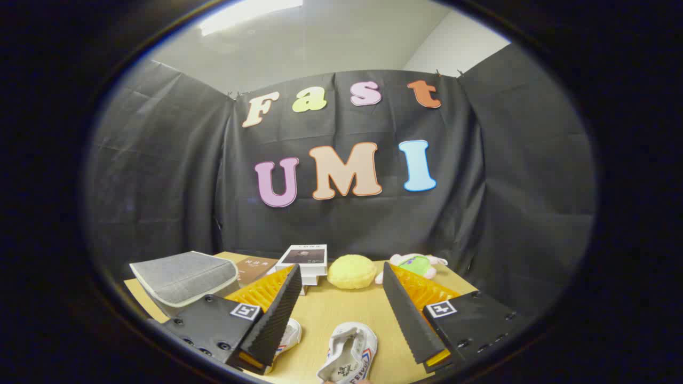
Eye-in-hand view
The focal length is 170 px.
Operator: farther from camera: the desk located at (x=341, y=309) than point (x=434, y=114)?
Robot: No.
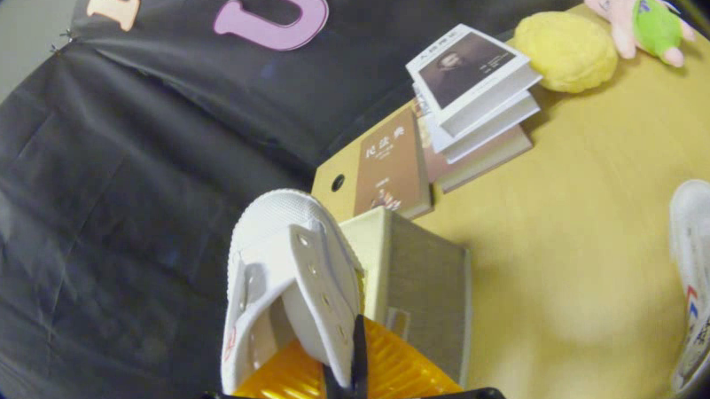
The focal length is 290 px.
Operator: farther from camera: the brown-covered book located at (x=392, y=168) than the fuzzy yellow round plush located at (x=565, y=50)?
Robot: Yes.
